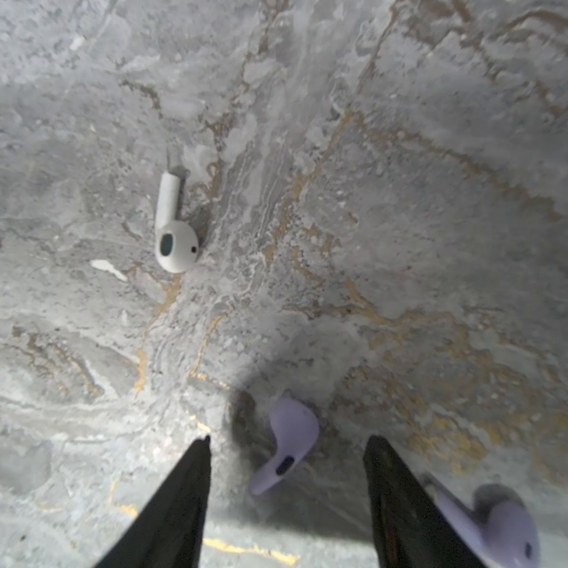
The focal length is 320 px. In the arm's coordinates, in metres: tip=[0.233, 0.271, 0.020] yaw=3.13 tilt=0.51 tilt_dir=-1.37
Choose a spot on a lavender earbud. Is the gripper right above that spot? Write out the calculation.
Lavender earbud: pixel (294, 421)
Where the gripper would land: (288, 443)
Error right in the image ~ 0.002 m
Error up in the image ~ 0.006 m
Image right, in the arm's axes = (cos(yaw), sin(yaw)) = (cos(3.13), sin(3.13)) = (-1.000, 0.012)
Image up, in the arm's axes = (-sin(yaw), cos(yaw)) = (-0.012, -1.000)
Move = error right * image right + error up * image up = 0.002 * (-1.000, 0.012) + 0.006 * (-0.012, -1.000) = (-0.002, -0.006) m
Goal = tip + move = (0.233, 0.271) + (-0.002, -0.006) = (0.231, 0.265) m
Length of the move = sqrt((-0.002)**2 + (-0.006)**2) = 0.006 m
Lined up (within 0.02 m)? 0.006 < 0.02, so yes
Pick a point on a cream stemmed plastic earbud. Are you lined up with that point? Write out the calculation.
Cream stemmed plastic earbud: pixel (177, 239)
Where the gripper would land: (288, 443)
Error right in the image ~ -0.033 m
Error up in the image ~ 0.062 m
Image right, in the arm's axes = (cos(yaw), sin(yaw)) = (cos(3.13), sin(3.13)) = (-1.000, 0.012)
Image up, in the arm's axes = (-sin(yaw), cos(yaw)) = (-0.012, -1.000)
Move = error right * image right + error up * image up = -0.033 * (-1.000, 0.012) + 0.062 * (-0.012, -1.000) = (0.032, -0.062) m
Goal = tip + move = (0.233, 0.271) + (0.032, -0.062) = (0.265, 0.209) m
Length of the move = sqrt(0.032**2 + (-0.062)**2) = 0.070 m
Lined up (within 0.02 m)? 0.070 >= 0.02, so no
